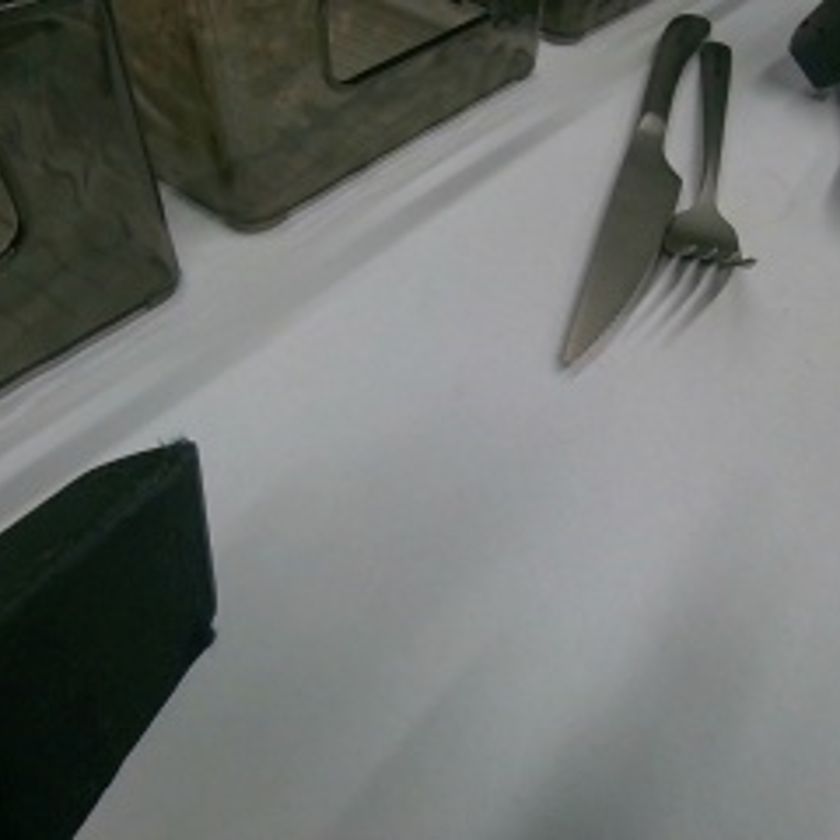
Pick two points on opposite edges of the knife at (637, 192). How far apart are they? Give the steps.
Real size ≈ 2.1 cm
Edge pixels: (613, 185), (673, 204)
Size in the image = √((673 − 613)² + (204 − 185)²) = 63 px
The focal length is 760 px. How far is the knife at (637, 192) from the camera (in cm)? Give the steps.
Depth = focal length × real size ÷ size in the image = 760 × 2.1 ÷ 63 = 25.3 cm
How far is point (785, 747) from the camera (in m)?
0.14
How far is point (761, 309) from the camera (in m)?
0.22
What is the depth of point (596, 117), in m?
0.29
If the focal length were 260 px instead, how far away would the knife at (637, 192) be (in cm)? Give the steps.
Depth = focal length × real size ÷ size in the image = 260 × 2.1 ÷ 63 = 8.7 cm
